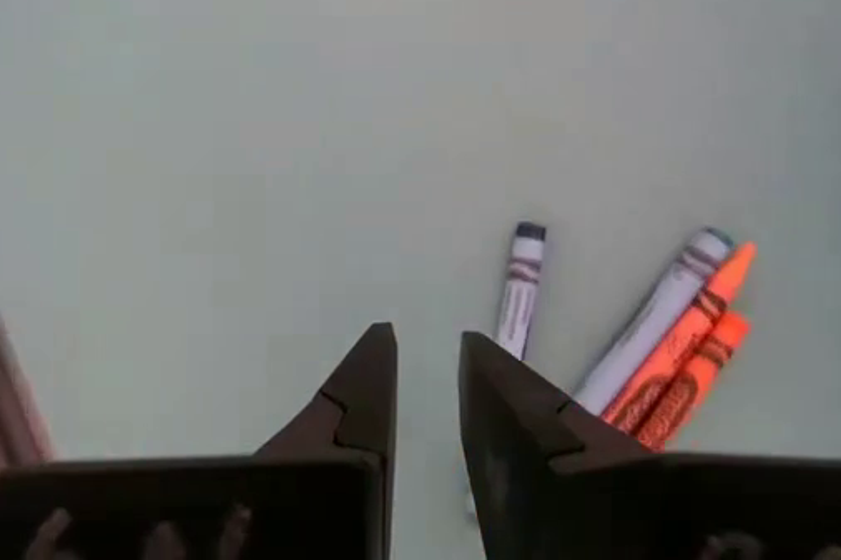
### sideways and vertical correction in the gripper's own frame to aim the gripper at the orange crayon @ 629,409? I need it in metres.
0.062 to the right and 0.039 down

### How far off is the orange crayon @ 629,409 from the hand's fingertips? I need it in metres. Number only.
0.082

